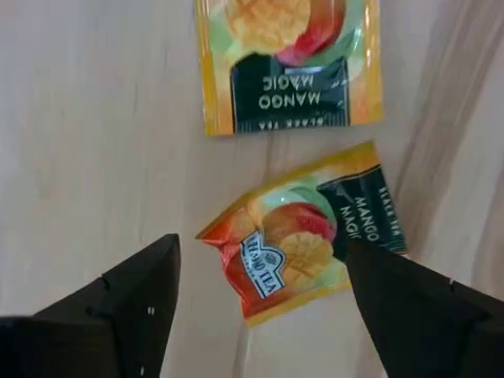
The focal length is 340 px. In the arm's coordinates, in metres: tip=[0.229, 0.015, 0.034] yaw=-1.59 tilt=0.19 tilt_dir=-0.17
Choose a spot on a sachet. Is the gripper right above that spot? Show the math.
Sachet: at (303, 244)
Where the gripper would land: (261, 228)
Gap right in the image ≈ 0.017 m
Gap up in the image ≈ -0.007 m
Image right, in the arm's axes = (cos(yaw), sin(yaw)) = (cos(-1.59), sin(-1.59)) = (-0.019, -1.000)
Image up, in the arm's axes = (-sin(yaw), cos(yaw)) = (1.000, -0.019)
Move = gap right * image right + gap up * image up = 0.017 * (-0.019, -1.000) + (-0.007) * (1.000, -0.019) = (-0.007, -0.017) m
Goal = tip + move = (0.229, 0.015) + (-0.007, -0.017) = (0.222, -0.002) m
Distance to move = sqrt((-0.007)^2 + (-0.017)^2) = 0.018 m
Lined up (within 0.02 m)? 0.018 < 0.02, so yes
